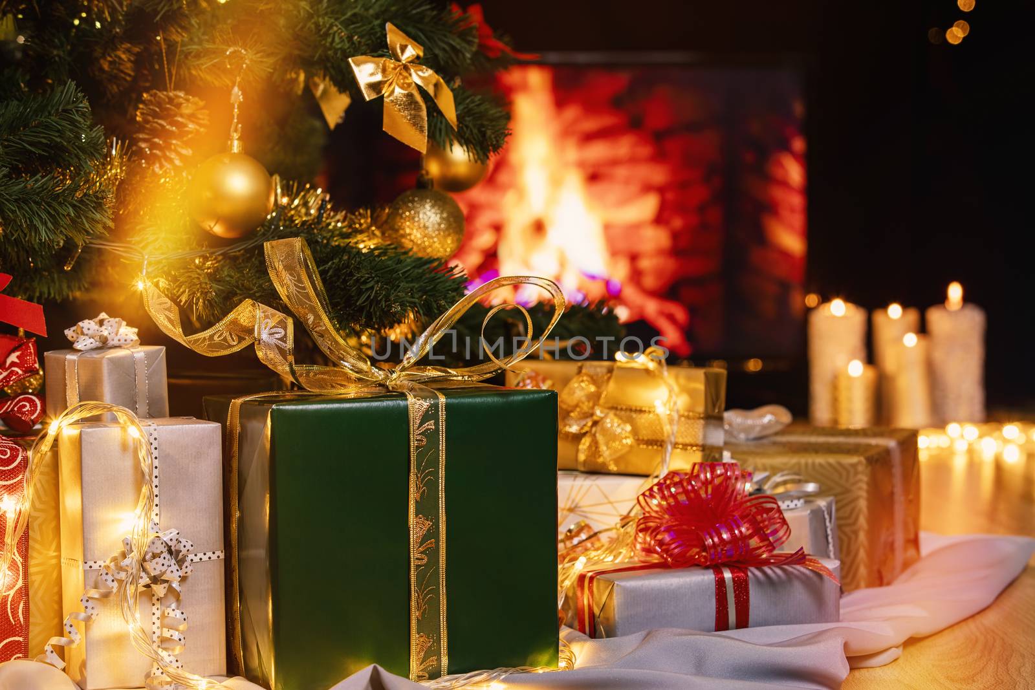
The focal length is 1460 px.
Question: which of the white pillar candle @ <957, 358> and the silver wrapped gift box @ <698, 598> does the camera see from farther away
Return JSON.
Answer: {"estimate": "white pillar candle"}

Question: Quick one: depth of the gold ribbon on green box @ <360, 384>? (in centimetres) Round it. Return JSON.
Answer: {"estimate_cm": 83}

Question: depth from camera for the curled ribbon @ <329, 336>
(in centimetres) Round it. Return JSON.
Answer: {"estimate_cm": 83}

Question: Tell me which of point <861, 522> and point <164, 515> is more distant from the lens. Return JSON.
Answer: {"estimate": "point <861, 522>"}

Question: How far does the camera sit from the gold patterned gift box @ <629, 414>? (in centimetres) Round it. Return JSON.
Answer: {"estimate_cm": 99}

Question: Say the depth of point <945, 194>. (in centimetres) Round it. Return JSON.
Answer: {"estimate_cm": 217}

